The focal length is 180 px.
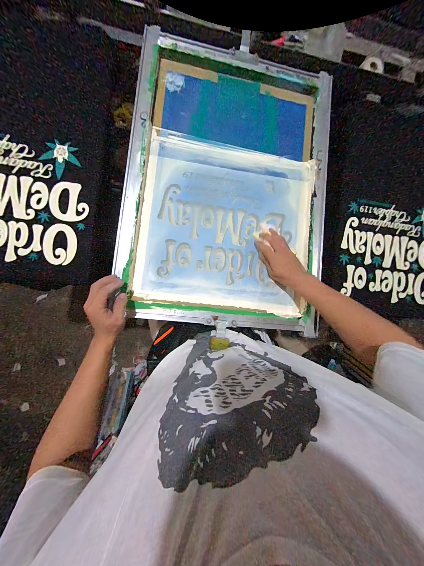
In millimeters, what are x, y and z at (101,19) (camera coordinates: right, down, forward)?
(-338, -808, 559)

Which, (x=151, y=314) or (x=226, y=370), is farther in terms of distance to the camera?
(x=151, y=314)

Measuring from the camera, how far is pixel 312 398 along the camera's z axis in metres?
0.21

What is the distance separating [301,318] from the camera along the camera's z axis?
485 millimetres

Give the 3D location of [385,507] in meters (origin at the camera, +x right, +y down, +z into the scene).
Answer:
(0.119, 0.153, 0.124)

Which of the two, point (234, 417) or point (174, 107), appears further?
point (174, 107)

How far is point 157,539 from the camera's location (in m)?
0.14

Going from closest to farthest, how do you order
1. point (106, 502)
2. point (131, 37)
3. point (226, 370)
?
point (106, 502) < point (226, 370) < point (131, 37)

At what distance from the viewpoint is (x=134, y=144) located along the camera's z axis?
0.46m

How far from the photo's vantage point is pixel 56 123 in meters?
0.57

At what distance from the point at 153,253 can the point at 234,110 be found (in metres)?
0.51

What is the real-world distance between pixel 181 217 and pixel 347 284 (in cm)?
54.7

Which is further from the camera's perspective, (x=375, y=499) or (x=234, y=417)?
(x=234, y=417)

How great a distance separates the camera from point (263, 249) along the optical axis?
1.583 feet

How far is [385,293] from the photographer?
589 mm

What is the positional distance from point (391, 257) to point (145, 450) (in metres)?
0.81

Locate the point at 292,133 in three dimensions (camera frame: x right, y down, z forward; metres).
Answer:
(0.248, -0.457, 0.558)

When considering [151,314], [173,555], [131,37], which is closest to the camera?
[173,555]

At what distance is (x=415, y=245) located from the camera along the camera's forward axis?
601 mm

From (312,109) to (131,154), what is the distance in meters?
0.55

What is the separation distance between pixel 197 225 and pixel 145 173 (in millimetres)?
188

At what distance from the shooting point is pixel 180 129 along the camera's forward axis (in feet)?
1.74

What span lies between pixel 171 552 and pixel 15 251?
0.64 metres
